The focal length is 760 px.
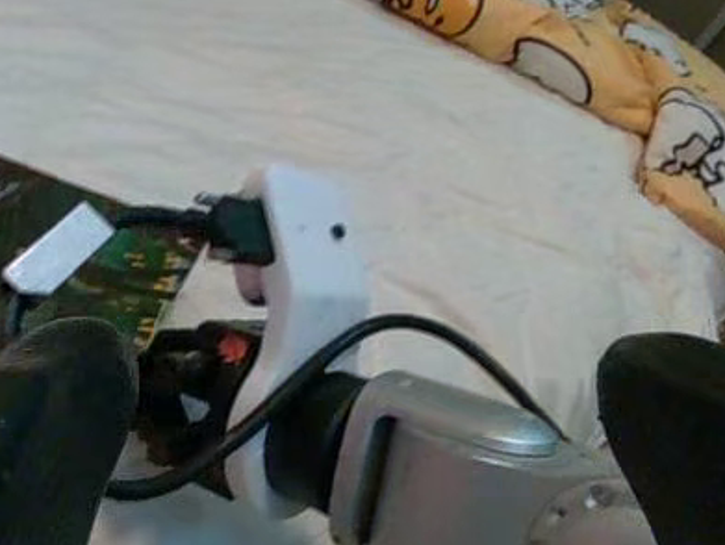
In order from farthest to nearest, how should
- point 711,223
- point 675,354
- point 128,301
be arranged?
point 711,223, point 128,301, point 675,354

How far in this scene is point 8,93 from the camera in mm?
422

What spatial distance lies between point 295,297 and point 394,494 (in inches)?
2.68

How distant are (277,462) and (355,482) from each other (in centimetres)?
2.9

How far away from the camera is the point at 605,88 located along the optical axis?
2.925ft

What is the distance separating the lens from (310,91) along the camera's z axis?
2.018 ft

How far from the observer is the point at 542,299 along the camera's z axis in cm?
56.8

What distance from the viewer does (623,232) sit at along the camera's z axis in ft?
2.402

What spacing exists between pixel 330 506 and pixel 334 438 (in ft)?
0.076

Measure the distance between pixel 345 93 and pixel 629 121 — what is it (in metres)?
0.408

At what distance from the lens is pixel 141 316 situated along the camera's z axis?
335mm

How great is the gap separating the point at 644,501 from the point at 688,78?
0.998 meters

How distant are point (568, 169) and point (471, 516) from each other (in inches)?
23.46

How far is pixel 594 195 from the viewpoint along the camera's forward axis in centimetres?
75.2

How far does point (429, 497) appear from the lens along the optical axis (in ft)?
0.747

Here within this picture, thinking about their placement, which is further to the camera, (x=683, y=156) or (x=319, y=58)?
(x=683, y=156)

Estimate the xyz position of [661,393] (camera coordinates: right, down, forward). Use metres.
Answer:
(0.035, 0.014, 0.091)

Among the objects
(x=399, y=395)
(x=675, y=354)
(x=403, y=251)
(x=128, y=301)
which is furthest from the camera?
(x=403, y=251)

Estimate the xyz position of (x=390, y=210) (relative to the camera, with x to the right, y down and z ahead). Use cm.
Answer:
(1.9, -4.3, 54.2)

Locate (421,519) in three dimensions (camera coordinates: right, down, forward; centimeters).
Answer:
(1.8, 7.5, 23.0)

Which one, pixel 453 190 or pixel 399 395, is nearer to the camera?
pixel 399 395

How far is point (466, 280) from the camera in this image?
1.732 feet

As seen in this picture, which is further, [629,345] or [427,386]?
[427,386]
